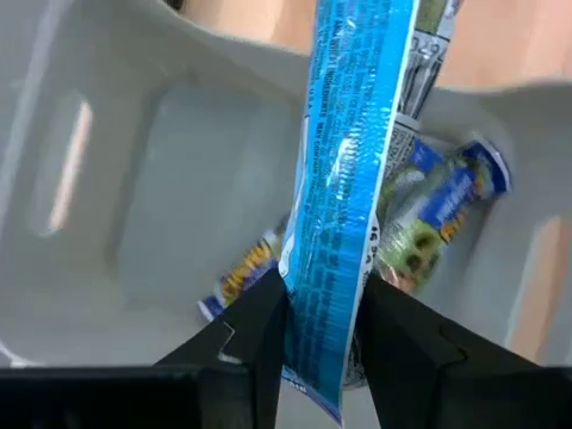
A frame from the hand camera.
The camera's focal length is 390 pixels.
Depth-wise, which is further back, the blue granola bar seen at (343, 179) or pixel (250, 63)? Pixel (250, 63)
